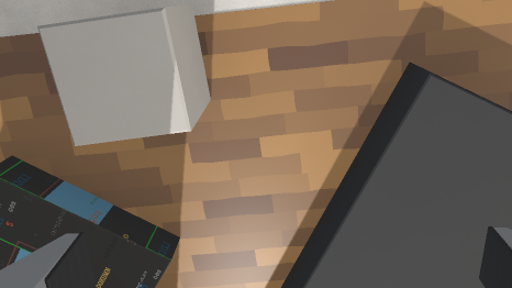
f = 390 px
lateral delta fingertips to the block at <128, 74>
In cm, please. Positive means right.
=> -6.2
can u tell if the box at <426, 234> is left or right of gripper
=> right
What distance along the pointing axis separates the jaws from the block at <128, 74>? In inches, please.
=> 3.0
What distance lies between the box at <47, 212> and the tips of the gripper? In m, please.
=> 0.169
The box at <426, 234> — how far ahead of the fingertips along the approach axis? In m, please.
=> 0.092
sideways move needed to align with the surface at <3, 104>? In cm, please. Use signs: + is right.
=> -15.2
